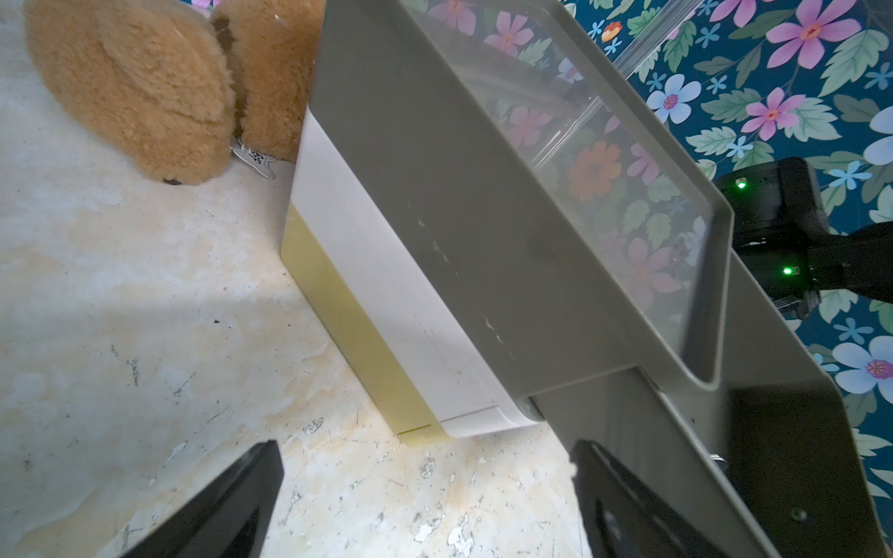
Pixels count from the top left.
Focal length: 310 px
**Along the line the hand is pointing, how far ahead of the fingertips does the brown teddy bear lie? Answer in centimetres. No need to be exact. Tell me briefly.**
Something like 15 centimeters.

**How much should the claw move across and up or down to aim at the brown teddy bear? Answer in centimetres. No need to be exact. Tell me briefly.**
16 centimeters to the left and 11 centimeters up should do it.

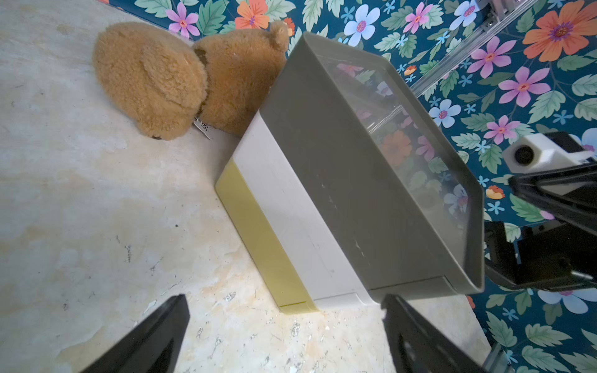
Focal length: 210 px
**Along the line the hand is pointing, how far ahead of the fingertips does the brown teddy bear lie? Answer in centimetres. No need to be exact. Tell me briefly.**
Something like 17 centimeters.

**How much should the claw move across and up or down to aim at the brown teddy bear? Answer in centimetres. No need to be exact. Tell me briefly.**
12 centimeters to the left and 8 centimeters up should do it.

